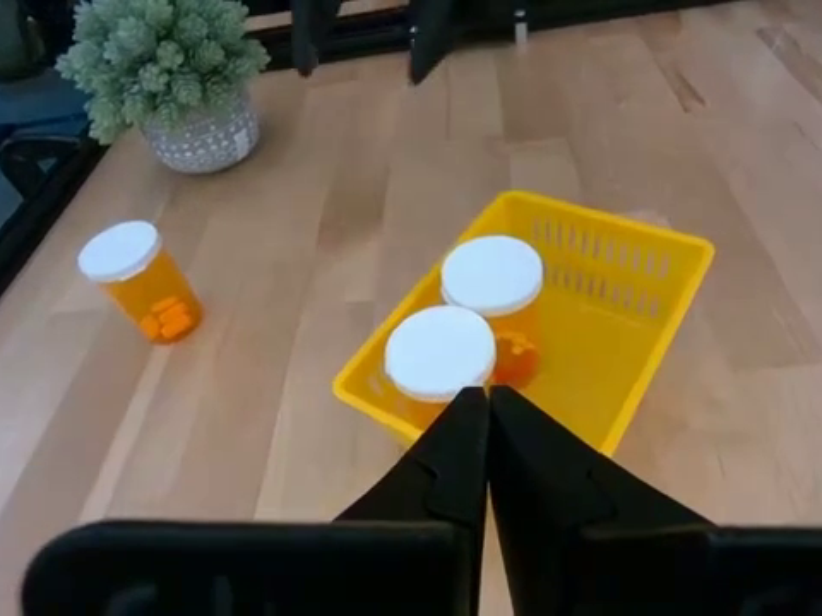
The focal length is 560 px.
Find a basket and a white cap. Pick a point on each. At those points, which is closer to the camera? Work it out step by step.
Basket: at (624, 266), depth ≈ 28.1 cm
White cap: at (440, 348), depth ≈ 21.0 cm
Depths: 21.0 < 28.1
Closer to the camera: white cap
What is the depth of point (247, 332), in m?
0.336
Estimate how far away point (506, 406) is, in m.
0.093
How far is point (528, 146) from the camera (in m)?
0.425
